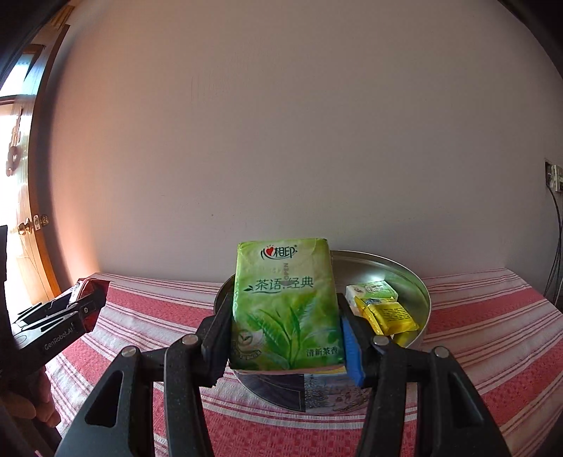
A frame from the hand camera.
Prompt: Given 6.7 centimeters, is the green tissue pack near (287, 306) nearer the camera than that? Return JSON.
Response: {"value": false}

